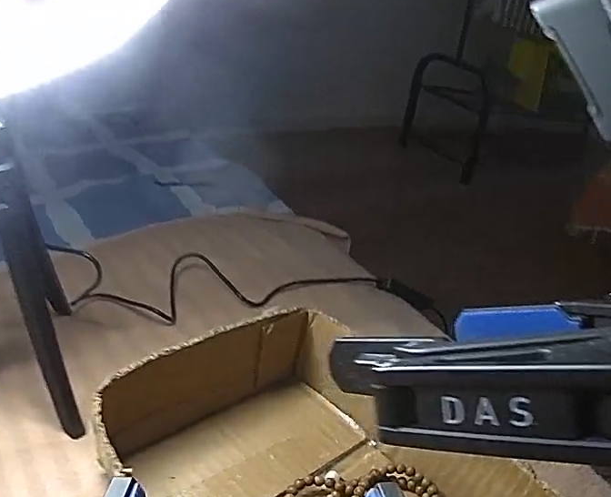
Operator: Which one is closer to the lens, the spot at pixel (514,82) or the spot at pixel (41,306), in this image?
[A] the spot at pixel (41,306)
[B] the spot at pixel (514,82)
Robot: A
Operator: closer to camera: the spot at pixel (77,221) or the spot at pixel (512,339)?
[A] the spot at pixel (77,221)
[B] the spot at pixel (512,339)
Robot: B
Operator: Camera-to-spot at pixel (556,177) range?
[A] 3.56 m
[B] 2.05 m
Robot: B
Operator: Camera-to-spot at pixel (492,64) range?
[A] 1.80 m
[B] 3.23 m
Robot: A
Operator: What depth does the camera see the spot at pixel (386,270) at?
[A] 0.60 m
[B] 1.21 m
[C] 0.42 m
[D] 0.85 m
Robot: B
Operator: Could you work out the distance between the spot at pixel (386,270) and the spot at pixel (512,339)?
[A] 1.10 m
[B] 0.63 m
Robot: A
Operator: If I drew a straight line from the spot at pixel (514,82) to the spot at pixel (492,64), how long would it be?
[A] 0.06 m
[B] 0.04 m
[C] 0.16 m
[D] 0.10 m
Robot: C
